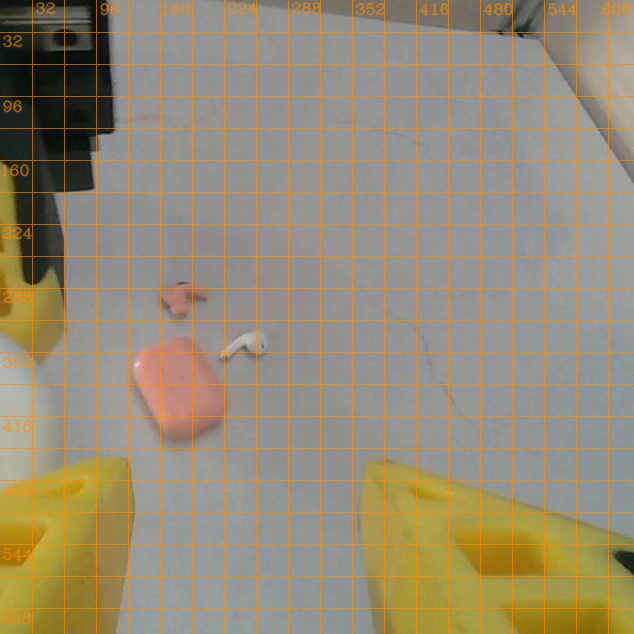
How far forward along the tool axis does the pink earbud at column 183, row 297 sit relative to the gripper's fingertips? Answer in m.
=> around 0.274 meters
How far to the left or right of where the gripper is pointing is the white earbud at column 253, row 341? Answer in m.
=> 0.005 meters right
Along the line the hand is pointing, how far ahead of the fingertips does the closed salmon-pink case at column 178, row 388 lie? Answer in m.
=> around 0.209 meters
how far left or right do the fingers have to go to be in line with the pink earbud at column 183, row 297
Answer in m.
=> 0.041 meters left
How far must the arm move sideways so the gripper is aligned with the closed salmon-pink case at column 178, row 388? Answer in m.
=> 0.039 meters left
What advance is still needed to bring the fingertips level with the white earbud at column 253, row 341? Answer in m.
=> around 0.257 meters
